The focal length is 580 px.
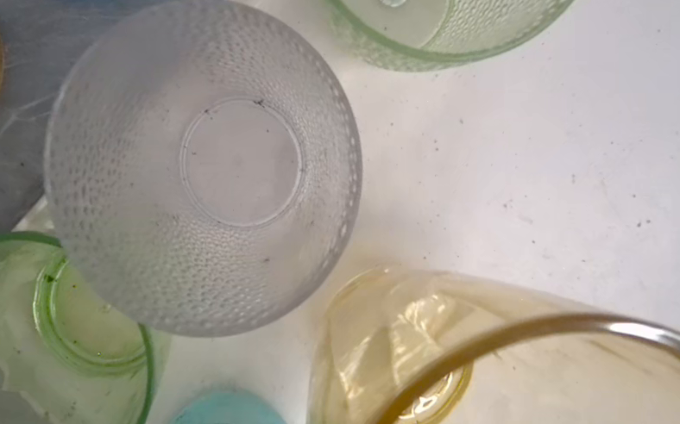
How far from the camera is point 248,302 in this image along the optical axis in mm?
143

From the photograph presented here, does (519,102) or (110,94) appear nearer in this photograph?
(110,94)

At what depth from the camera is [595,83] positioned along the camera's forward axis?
244 millimetres

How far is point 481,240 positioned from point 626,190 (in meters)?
0.064

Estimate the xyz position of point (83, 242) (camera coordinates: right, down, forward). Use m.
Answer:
(-0.062, 0.007, 0.139)

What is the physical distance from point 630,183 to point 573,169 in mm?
25

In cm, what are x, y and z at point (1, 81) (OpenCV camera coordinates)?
(-13.7, -4.9, 23.0)

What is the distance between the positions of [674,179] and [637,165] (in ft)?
0.057

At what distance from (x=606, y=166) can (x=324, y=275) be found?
0.158 meters

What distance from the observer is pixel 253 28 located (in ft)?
0.451

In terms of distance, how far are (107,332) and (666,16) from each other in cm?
25.9

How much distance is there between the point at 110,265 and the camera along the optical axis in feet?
0.458

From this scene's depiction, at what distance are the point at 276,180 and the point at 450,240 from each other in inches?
4.85

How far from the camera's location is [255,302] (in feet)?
0.470

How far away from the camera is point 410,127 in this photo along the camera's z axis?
241 millimetres

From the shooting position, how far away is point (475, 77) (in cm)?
24.1

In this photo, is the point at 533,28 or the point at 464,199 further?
the point at 464,199

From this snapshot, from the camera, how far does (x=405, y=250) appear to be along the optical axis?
24.5cm

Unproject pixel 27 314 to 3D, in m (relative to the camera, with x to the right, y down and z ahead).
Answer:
(-0.122, 0.038, 0.222)

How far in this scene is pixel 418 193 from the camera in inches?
9.57
